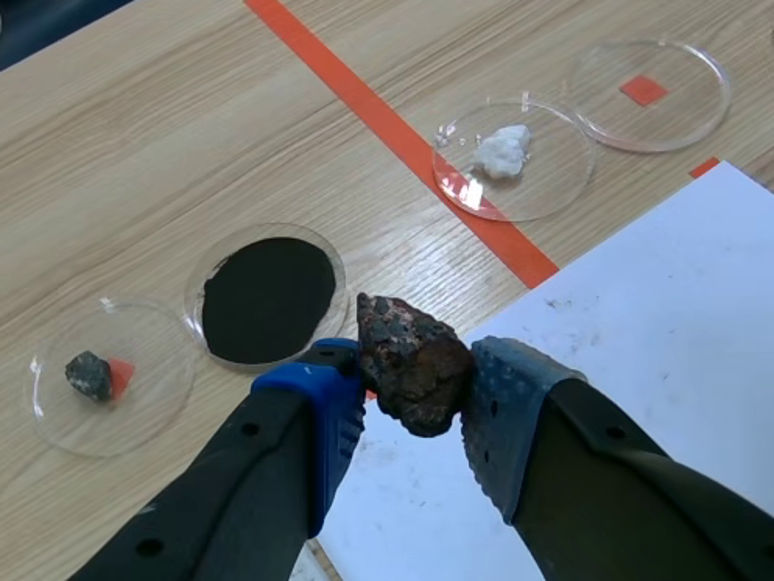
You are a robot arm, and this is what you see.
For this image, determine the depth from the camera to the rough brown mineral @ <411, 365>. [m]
0.139 m
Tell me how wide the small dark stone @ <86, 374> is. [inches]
0.9 in
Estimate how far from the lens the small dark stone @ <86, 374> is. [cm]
30.4 cm
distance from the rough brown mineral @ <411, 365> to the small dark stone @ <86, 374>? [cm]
22.2 cm
